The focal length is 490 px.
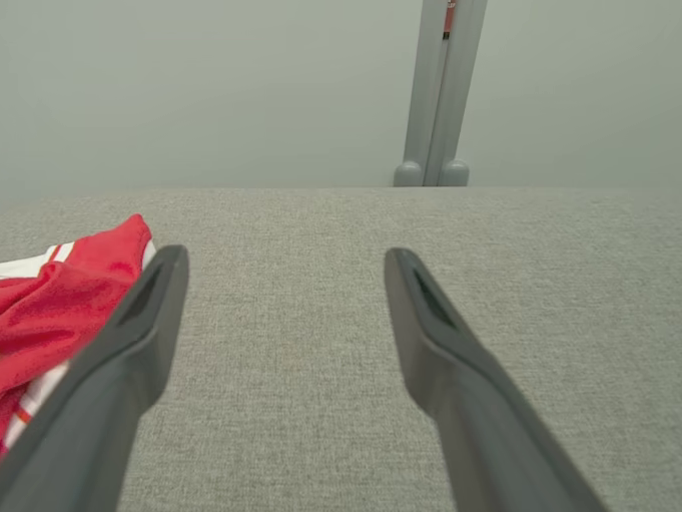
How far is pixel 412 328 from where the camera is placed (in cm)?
8.8

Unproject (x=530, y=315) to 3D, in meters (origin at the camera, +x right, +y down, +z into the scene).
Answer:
(0.095, 0.029, 0.266)

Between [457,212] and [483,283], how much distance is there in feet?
0.283

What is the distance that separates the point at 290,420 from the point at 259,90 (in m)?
0.535

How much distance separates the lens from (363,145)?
0.708 metres

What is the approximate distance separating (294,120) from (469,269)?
0.447 m

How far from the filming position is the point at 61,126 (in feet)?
2.089

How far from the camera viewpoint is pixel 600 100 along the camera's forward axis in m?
0.707

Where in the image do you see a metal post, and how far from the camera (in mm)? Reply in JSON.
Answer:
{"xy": [459, 43], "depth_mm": 645}

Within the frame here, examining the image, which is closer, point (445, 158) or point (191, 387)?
point (191, 387)

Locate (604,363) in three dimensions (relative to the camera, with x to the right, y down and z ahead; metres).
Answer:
(0.118, 0.048, 0.241)

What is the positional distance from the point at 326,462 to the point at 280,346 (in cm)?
6.2

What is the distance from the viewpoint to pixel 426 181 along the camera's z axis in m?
0.761

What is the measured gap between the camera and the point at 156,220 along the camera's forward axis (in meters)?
0.336

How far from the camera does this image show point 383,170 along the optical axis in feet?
2.409

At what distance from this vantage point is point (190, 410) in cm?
20.5

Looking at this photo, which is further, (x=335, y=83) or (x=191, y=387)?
(x=335, y=83)

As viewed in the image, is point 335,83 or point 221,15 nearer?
point 221,15
